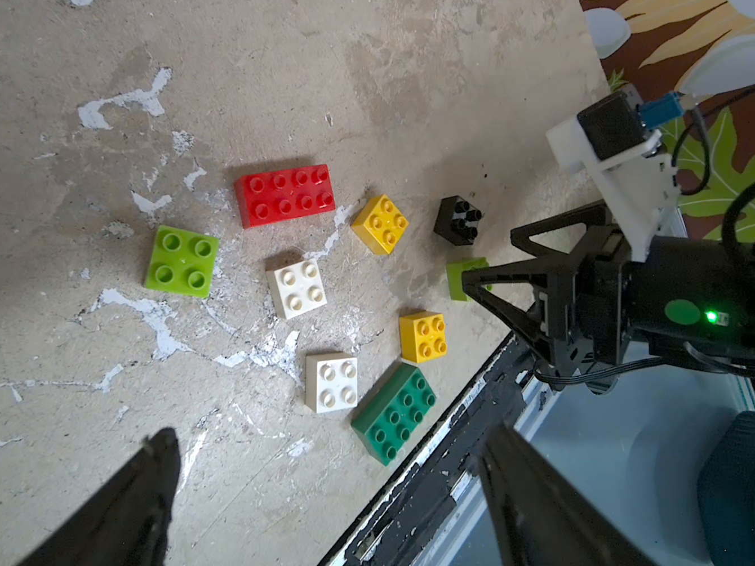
Which side of the lime brick near (x=185, y=252), left or right, should a spoon go if it must sit between the lime brick near (x=185, y=252) and the yellow brick near (x=380, y=223) in the picture? Return JSON.
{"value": "right"}
If the lime brick near (x=185, y=252) tows the yellow brick near (x=380, y=223) behind it, which way is the pair heading in the image, left or right? Return JSON.
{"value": "left"}
